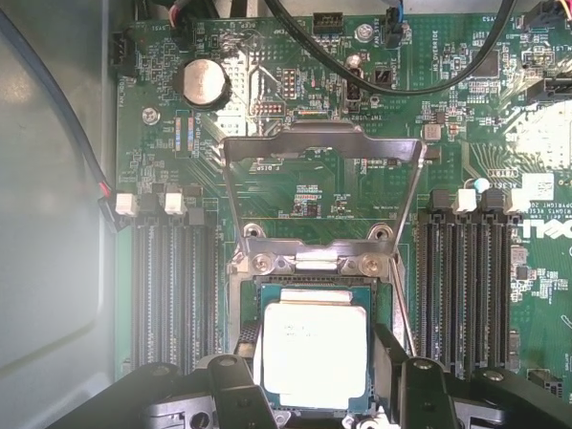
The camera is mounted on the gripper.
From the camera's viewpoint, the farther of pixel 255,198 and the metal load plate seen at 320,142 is pixel 255,198.
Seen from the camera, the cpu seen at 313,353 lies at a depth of 15.1 cm.
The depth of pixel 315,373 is 15.1 cm.
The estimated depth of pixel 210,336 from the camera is 16.4 cm.
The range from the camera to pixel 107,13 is 16.5 cm.
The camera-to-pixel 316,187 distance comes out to 16.6 cm.
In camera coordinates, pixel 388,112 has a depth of 16.4 cm.
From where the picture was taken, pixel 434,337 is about 15.9 cm away.
